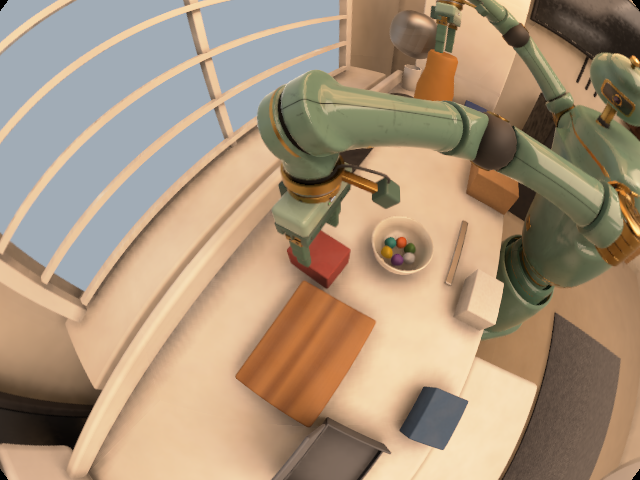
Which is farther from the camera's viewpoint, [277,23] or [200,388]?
[277,23]

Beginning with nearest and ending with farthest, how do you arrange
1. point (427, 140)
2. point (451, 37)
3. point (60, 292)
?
1. point (427, 140)
2. point (60, 292)
3. point (451, 37)

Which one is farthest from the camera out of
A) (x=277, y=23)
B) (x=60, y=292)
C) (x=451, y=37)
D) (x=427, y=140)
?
(x=277, y=23)

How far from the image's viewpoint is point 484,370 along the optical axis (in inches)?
20.81

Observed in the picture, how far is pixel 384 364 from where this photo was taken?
0.352 m

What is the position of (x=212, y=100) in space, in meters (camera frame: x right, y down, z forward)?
(-0.283, -0.367, 0.504)

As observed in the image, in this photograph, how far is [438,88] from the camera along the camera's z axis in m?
0.509

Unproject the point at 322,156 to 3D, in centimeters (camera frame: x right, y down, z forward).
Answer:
(0.2, -7.3, 20.0)

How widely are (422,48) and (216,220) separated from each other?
2.600ft

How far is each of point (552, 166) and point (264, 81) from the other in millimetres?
786

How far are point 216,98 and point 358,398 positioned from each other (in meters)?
0.738

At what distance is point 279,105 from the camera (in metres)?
0.169

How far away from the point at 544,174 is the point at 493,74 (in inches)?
33.46

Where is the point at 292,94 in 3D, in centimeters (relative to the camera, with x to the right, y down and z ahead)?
(-2.1, -11.0, 15.5)

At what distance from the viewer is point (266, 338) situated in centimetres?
34.0

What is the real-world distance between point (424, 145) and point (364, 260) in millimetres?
261

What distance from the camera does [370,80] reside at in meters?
0.915

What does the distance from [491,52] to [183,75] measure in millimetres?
1112

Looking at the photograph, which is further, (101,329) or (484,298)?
(101,329)

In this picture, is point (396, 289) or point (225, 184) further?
point (225, 184)

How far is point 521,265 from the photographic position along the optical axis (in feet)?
1.997

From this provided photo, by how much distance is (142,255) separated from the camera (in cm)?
47.1

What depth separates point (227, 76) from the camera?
515 mm
